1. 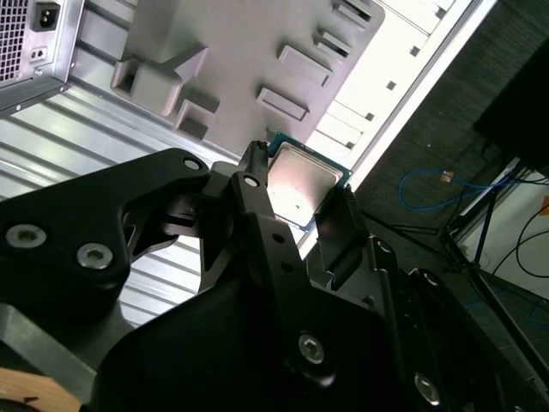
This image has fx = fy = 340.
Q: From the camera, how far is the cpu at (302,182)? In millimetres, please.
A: 156
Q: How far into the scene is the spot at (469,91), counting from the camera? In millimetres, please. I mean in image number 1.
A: 1184
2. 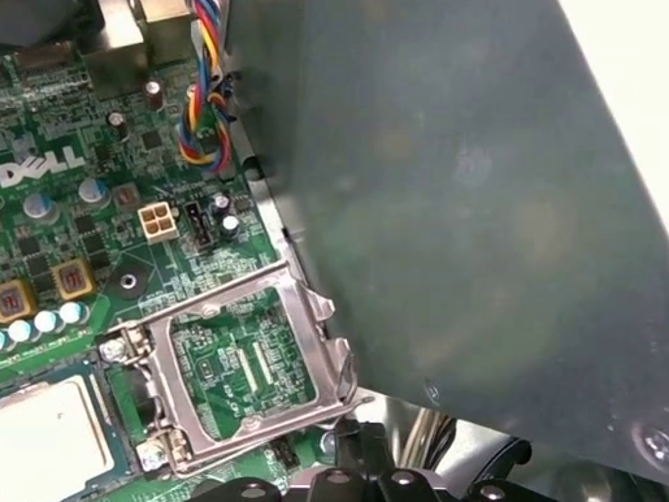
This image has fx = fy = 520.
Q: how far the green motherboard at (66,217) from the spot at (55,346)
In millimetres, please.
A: 42
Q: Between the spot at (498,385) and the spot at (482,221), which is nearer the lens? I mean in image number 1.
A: spot at (498,385)
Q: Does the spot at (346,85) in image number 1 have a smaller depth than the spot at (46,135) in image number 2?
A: nope
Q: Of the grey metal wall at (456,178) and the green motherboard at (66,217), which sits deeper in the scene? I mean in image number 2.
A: green motherboard
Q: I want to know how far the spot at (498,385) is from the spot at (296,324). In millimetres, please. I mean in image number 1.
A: 61
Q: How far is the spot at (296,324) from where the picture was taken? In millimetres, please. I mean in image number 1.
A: 67
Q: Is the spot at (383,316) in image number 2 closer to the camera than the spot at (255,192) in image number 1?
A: nope
